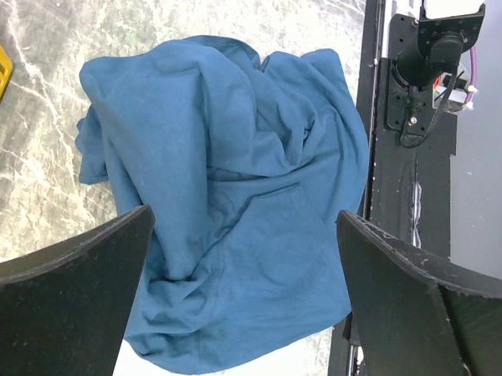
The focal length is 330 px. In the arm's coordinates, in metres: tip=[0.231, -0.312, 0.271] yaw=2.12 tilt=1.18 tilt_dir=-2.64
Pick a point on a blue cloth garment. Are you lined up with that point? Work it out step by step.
Blue cloth garment: pixel (243, 150)
Going straight down, the gripper lands at: (225, 251)
Error right in the picture ~ 0.014 m
Error up in the picture ~ 0.106 m
Picture right, in the arm's axes = (cos(yaw), sin(yaw)) = (cos(2.12), sin(2.12)) = (-0.522, 0.853)
Picture up, in the arm's axes = (-sin(yaw), cos(yaw)) = (-0.853, -0.522)
Move = error right * picture right + error up * picture up = 0.014 * (-0.522, 0.853) + 0.106 * (-0.853, -0.522) = (-0.098, -0.043) m
Goal = tip + move = (0.231, -0.312) + (-0.098, -0.043) = (0.133, -0.355) m
Distance to move = sqrt((-0.098)**2 + (-0.043)**2) = 0.107 m
Lined up (within 0.02 m)? 0.107 >= 0.02, so no
